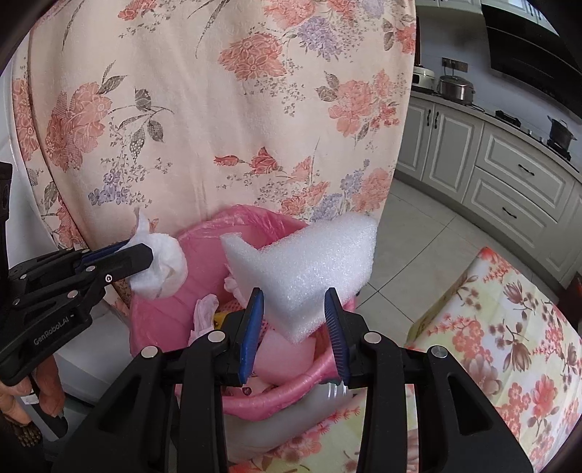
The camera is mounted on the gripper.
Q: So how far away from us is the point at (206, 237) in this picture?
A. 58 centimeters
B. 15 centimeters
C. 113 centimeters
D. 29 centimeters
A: D. 29 centimeters
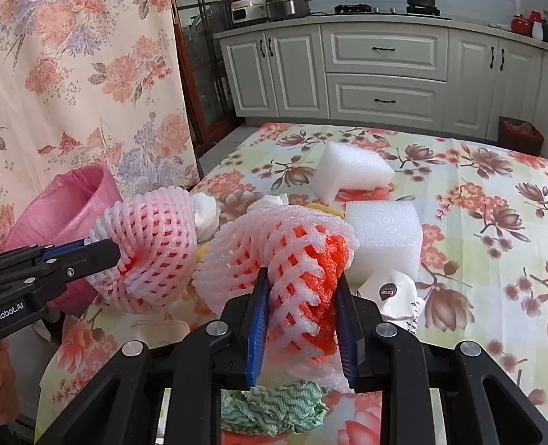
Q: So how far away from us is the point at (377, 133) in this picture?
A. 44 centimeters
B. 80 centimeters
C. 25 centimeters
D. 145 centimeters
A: A. 44 centimeters
